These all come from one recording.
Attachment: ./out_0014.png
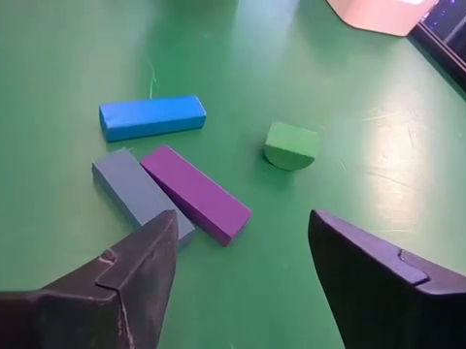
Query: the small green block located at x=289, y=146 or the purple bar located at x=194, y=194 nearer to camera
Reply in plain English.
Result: Of the small green block located at x=289, y=146 and the purple bar located at x=194, y=194, nearest the camera position is the purple bar.
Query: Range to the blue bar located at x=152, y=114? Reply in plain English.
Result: In this image, the depth of the blue bar located at x=152, y=114 is roughly 229 mm.
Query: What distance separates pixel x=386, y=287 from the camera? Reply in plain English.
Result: The camera's distance to pixel x=386, y=287 comes out to 69 mm.
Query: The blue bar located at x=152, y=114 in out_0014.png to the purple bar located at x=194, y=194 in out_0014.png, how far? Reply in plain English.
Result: The real-world distance between the blue bar located at x=152, y=114 in out_0014.png and the purple bar located at x=194, y=194 in out_0014.png is approximately 74 mm.
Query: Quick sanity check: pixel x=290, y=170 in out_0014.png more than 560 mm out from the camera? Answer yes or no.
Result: no
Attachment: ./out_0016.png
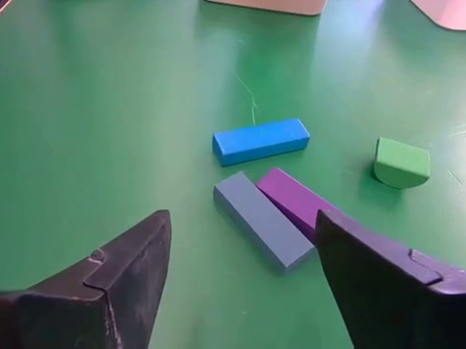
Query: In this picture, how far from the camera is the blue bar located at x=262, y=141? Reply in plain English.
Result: From where the picture was taken, the blue bar located at x=262, y=141 is about 250 mm away.
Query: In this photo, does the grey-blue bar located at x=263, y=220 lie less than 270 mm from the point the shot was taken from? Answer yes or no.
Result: yes
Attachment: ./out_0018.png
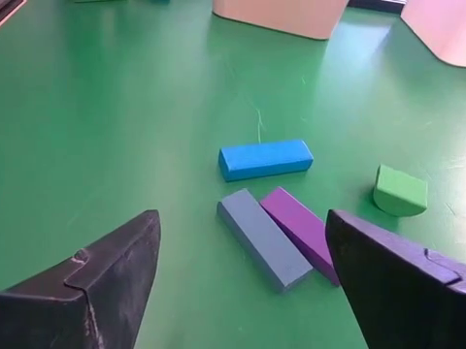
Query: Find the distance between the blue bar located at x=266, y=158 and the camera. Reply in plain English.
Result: Along the camera's viewing axis, the blue bar located at x=266, y=158 is 257 mm out.
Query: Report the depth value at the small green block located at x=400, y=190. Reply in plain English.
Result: Seen from the camera, the small green block located at x=400, y=190 lies at a depth of 246 mm.
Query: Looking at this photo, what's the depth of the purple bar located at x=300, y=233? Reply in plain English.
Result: The camera's distance to the purple bar located at x=300, y=233 comes out to 213 mm.
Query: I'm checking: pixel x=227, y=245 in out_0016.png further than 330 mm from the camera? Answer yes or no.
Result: no
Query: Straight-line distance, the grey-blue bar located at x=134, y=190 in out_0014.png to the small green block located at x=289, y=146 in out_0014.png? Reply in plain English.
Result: The vector from the grey-blue bar located at x=134, y=190 in out_0014.png to the small green block located at x=289, y=146 in out_0014.png has a length of 117 mm.
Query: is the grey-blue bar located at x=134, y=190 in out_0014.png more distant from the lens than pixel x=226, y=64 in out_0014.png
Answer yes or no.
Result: no
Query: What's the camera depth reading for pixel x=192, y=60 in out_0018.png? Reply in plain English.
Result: Pixel x=192, y=60 in out_0018.png has a depth from the camera of 370 mm.
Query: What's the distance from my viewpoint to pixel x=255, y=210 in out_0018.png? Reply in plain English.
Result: Pixel x=255, y=210 in out_0018.png has a depth from the camera of 220 mm.
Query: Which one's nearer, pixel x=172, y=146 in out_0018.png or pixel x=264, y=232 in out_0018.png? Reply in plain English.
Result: Between pixel x=172, y=146 in out_0018.png and pixel x=264, y=232 in out_0018.png, the one that comes first in depth is pixel x=264, y=232 in out_0018.png.
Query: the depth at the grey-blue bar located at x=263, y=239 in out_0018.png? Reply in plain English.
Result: From the lens, the grey-blue bar located at x=263, y=239 in out_0018.png is about 207 mm away.
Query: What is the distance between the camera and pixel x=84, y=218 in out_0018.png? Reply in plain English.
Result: The z-distance from the camera to pixel x=84, y=218 in out_0018.png is 212 mm.
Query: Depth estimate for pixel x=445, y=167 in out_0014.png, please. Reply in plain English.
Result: Measured from the camera, pixel x=445, y=167 in out_0014.png is 316 mm away.
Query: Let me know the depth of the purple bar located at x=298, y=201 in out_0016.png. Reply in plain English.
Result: From the lens, the purple bar located at x=298, y=201 in out_0016.png is about 214 mm away.
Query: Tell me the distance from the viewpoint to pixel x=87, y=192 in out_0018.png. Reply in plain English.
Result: Pixel x=87, y=192 in out_0018.png is at a depth of 227 mm.
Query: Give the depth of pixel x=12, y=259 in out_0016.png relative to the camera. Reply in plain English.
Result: Pixel x=12, y=259 in out_0016.png has a depth from the camera of 185 mm.
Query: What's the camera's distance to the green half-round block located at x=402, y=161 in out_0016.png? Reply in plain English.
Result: The distance between the lens and the green half-round block located at x=402, y=161 in out_0016.png is 238 mm.
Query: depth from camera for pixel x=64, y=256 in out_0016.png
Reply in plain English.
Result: Pixel x=64, y=256 in out_0016.png has a depth from the camera of 190 mm.
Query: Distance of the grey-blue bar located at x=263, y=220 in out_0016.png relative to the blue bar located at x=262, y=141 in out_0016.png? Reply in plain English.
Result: Measured in 3D, the distance from the blue bar located at x=262, y=141 in out_0016.png to the grey-blue bar located at x=263, y=220 in out_0016.png is 73 mm.
